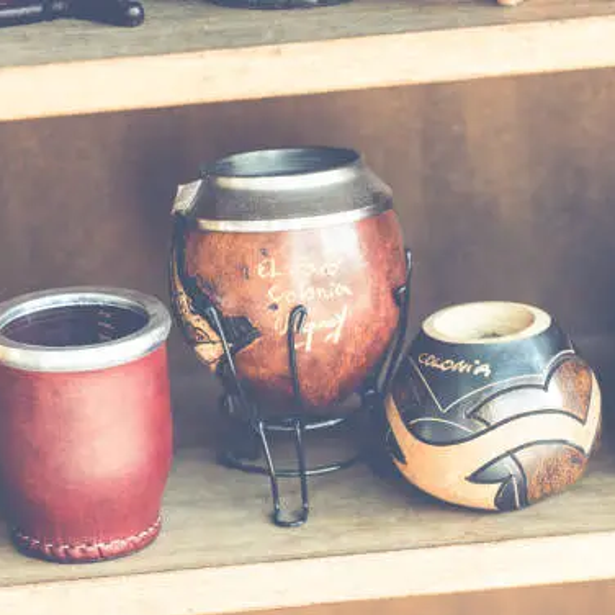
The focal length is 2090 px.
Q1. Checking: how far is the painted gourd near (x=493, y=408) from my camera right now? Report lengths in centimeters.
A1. 89.2 cm.

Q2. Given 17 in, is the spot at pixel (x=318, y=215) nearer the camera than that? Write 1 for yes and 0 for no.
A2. 0

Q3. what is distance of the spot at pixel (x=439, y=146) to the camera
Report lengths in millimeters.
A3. 1051 mm.

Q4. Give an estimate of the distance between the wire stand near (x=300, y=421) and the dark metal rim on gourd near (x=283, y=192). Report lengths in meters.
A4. 0.106 m.

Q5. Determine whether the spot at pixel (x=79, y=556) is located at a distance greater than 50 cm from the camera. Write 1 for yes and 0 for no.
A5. 1

